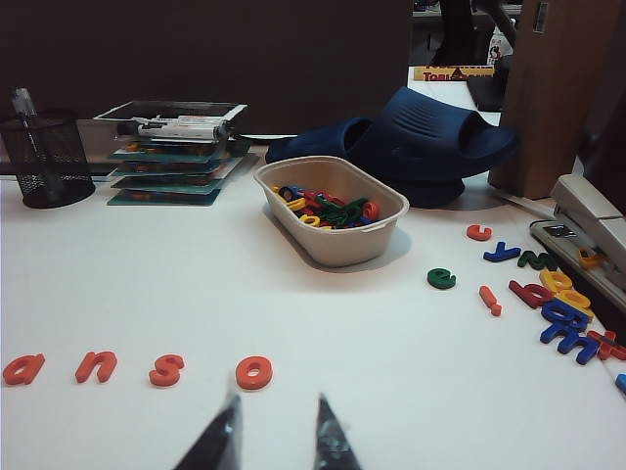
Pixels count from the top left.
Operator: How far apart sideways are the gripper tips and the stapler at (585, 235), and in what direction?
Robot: 9.5 in to the right.
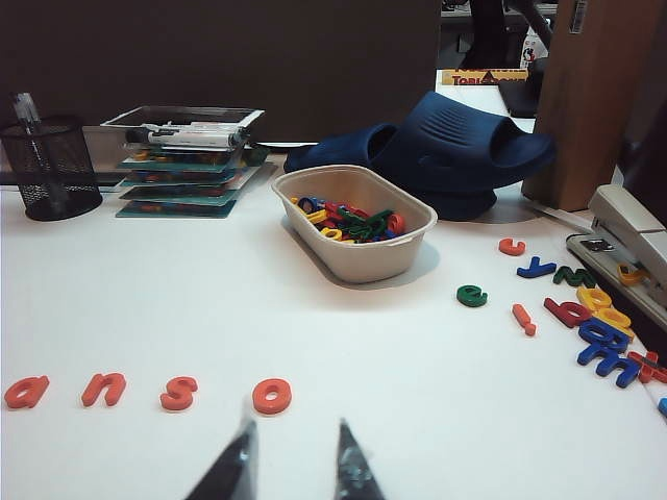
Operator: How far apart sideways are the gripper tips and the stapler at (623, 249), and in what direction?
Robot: 9.5 in to the right.
